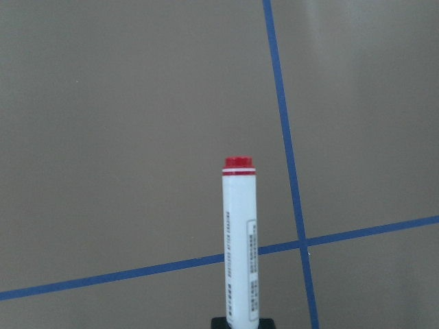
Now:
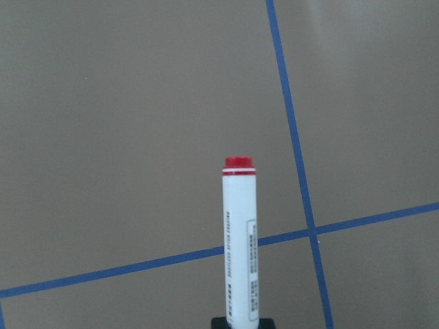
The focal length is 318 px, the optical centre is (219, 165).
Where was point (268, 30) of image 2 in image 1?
[264, 33]
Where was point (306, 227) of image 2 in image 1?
[296, 238]
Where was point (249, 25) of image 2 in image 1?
[245, 27]
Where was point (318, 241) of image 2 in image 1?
[308, 253]
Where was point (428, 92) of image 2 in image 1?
[427, 103]
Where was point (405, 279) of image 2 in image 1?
[395, 294]
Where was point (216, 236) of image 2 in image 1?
[205, 245]
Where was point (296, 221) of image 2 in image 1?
[287, 232]
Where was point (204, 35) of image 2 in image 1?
[197, 37]
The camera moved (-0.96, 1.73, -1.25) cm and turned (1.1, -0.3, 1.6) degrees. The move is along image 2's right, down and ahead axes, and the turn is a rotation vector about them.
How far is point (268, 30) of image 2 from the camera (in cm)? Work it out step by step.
Same point in image 1: (264, 33)
Lens distortion: small
With the camera's turn undone = (264, 33) rotated by (-1.1, 0.3, -1.6) degrees = (262, 39)
Disparity in y = 39 - 30 = 9 px, too small to triangulate
Depth by eye ≈ 41.7 cm
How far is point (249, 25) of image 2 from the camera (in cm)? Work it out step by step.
Same point in image 1: (245, 27)
Lens distortion: small
With the camera's turn undone = (245, 27) rotated by (-1.1, 0.3, -1.6) degrees = (243, 33)
Disparity in y = 33 - 25 = 8 px, too small to triangulate
Depth by eye ≈ 41.5 cm
